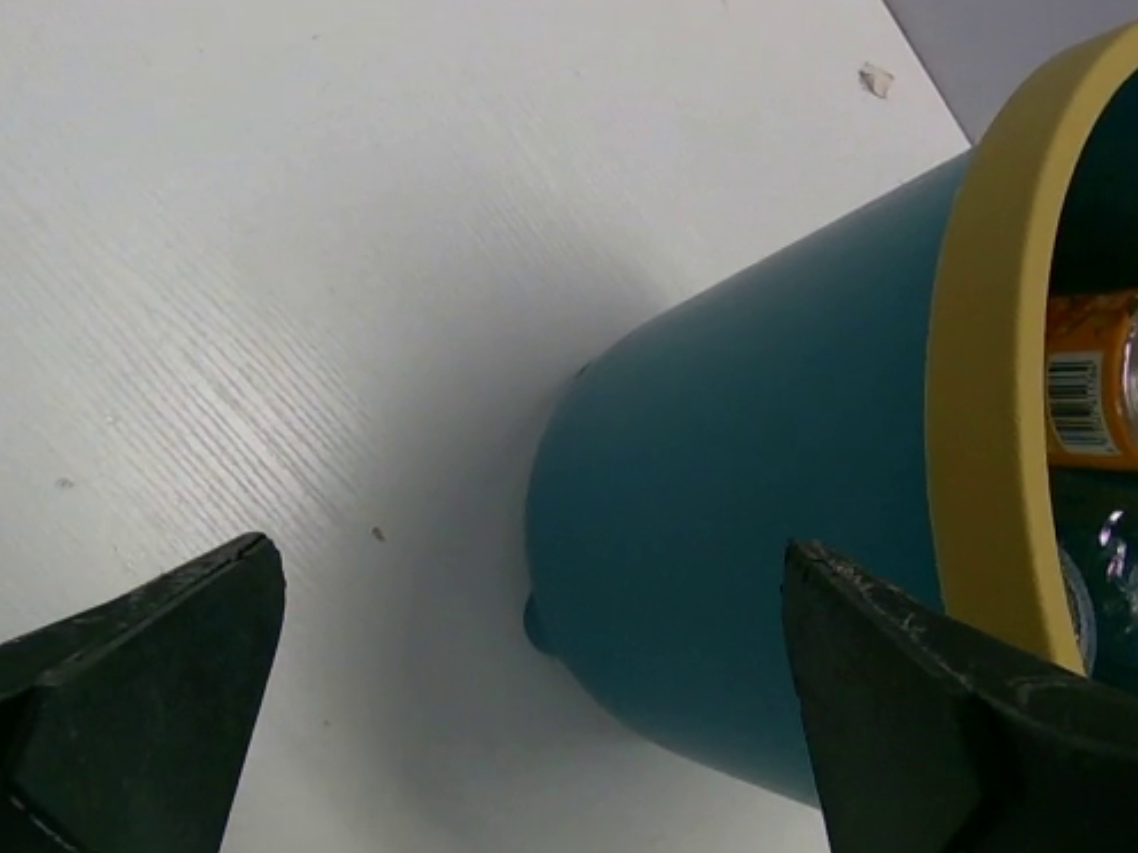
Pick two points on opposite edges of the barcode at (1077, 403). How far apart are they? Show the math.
Real size ≈ 3.5 cm
Opposite edges: (1068, 354), (1087, 453)
Size in pixels = sqrt((1087 - 1068)^2 + (453 - 354)^2) = 101 px
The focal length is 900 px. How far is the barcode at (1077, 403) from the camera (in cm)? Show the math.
Depth = focal length * real size / size in pixels = 900 * 3.5 / 101 = 31.2 cm
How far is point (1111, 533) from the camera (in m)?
0.32
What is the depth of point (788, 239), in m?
0.52
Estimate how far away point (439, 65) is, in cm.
42.5
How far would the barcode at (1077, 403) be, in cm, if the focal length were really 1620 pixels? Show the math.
Depth = focal length * real size / size in pixels = 1620 * 3.5 / 101 = 56.1 cm
